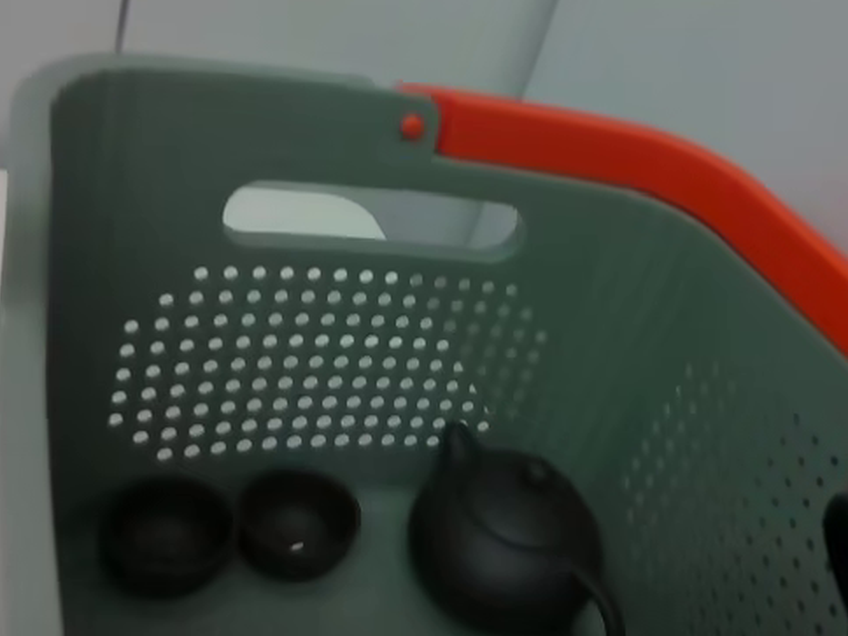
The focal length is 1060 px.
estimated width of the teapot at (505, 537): 88mm
